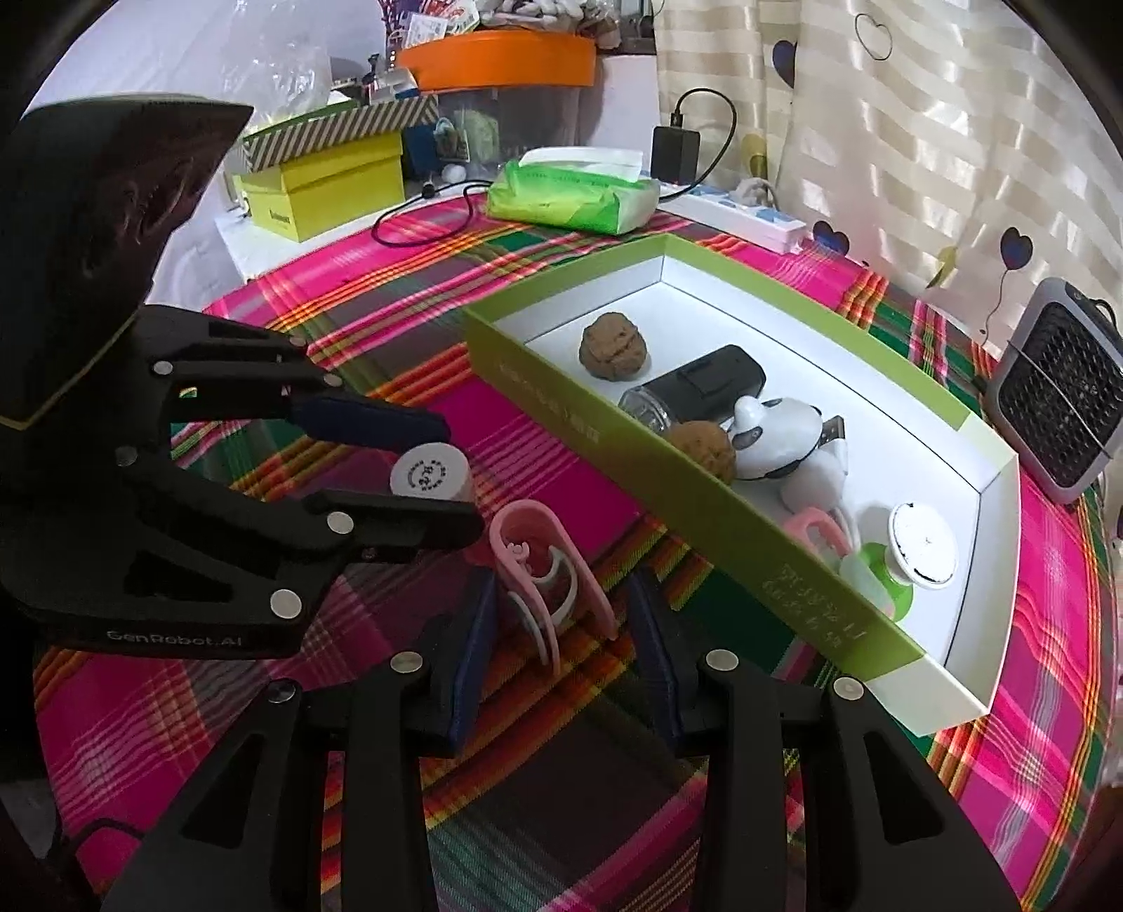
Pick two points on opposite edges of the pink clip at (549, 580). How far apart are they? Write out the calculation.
Actual size ~ 2.4 cm
Edge pixels: (511, 600), (586, 562)
Size in pixels = sqrt((586 - 511)**2 + (600 - 562)**2) = 84 px
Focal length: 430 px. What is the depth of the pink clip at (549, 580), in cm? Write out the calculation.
Depth = focal length * actual size / size in pixels = 430 * 2.4 / 84 = 12.3 cm
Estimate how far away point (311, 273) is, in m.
0.288
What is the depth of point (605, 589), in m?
0.130
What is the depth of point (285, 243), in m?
0.360
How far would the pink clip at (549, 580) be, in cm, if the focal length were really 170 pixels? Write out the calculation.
Depth = focal length * actual size / size in pixels = 170 * 2.4 / 84 = 4.9 cm
